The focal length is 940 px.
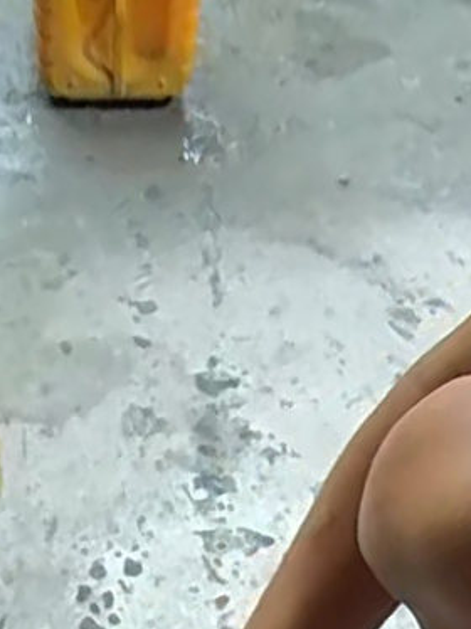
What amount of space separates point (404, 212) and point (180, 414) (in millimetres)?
458

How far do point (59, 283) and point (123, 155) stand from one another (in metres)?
0.32

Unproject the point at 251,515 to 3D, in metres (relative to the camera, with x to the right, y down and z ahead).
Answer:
(0.013, 0.171, 0.815)

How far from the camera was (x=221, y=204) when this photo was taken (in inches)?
46.19

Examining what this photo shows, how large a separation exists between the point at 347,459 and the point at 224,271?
0.59 metres

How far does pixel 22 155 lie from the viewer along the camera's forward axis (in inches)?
47.89

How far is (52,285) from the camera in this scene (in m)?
1.01

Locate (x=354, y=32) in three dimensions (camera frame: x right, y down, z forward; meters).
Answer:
(0.199, -0.475, 1.601)

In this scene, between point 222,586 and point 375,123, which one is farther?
point 375,123

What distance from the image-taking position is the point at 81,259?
1055mm

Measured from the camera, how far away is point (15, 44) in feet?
4.61

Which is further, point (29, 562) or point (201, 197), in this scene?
point (201, 197)

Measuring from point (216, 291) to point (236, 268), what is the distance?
2.13 inches

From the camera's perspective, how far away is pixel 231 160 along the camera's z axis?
1259 millimetres

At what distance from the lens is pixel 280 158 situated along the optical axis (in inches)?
50.15

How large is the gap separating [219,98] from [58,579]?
845mm

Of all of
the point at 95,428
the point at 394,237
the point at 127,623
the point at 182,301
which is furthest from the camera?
the point at 394,237

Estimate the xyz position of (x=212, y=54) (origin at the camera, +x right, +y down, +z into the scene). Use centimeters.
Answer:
(-3.6, -41.1, 148.3)

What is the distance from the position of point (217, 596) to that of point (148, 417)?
194 millimetres

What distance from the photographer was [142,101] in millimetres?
1323

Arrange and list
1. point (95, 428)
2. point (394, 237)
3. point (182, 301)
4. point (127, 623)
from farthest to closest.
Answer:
point (394, 237)
point (182, 301)
point (95, 428)
point (127, 623)

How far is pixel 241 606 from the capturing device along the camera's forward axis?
0.74 meters

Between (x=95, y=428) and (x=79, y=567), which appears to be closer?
(x=79, y=567)
